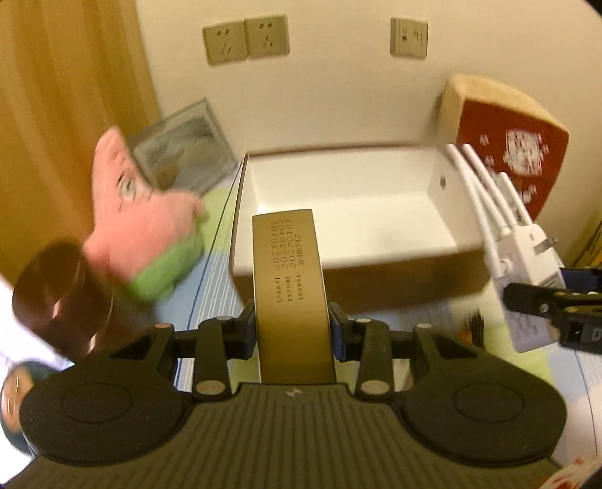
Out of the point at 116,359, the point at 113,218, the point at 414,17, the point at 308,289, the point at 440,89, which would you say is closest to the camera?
the point at 116,359

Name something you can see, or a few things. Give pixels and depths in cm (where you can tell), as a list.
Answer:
- slim gold box (289, 285): 13.1 cm
- repeater (527, 259): 13.2 cm
- dark round tin (60, 293): 16.6 cm
- clear-lidded case (184, 151)
- open white-lined cardboard box (358, 210): 48.9 cm

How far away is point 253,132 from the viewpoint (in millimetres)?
592

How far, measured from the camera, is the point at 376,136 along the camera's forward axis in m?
0.605

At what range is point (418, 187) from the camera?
0.494 metres

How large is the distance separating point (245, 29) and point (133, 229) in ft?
1.412

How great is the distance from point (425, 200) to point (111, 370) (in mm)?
544

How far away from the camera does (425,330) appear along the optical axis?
8.7cm

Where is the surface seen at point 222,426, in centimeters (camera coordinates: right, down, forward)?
(-1.5, 3.9, 4.7)

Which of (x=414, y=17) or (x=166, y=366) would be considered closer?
(x=166, y=366)

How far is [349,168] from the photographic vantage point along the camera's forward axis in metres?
0.460

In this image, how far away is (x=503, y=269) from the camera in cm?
14.2

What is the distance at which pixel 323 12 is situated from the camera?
0.411 meters

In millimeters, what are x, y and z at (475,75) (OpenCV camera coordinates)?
(427, -384, 469)

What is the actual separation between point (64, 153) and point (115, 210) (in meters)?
0.112

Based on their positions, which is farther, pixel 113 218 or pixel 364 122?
pixel 364 122

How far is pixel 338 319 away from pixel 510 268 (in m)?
0.125

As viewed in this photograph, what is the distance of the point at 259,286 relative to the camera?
13.1 cm
